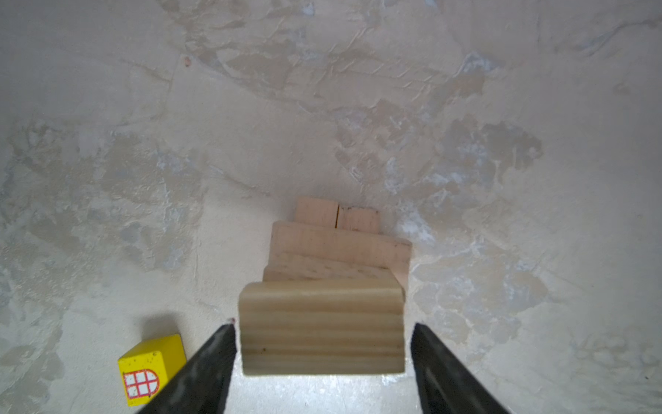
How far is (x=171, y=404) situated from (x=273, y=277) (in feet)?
0.17

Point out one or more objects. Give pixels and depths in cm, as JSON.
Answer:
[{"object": "top brick", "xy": [321, 350], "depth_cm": 9.1}]

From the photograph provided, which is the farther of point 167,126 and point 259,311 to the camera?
point 167,126

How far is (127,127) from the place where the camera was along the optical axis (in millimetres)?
162

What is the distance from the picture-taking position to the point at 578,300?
6.36 inches

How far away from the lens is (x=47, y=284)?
168 millimetres

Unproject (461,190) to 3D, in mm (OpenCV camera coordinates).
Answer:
(82, -10, 160)

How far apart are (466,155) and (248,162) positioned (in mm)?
139

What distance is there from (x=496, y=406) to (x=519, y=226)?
0.423 feet

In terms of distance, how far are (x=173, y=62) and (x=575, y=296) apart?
293 millimetres

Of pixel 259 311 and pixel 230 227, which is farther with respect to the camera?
pixel 230 227

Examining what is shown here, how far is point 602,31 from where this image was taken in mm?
154

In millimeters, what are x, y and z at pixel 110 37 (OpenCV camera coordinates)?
(-148, -107, 160)

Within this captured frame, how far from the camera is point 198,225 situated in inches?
6.46

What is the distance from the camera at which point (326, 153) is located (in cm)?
16.0

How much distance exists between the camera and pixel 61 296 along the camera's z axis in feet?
0.55

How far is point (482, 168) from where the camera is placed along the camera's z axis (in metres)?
0.16
